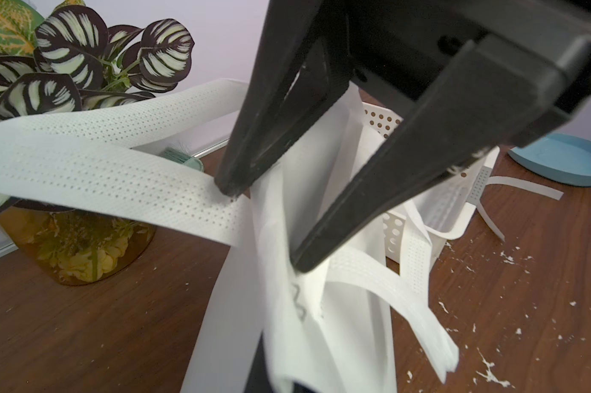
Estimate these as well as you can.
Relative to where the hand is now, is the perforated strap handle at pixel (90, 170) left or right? Left, no doubt.
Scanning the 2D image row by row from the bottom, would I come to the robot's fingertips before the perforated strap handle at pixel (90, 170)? Yep.
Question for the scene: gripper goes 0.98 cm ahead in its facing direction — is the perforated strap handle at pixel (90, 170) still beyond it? yep
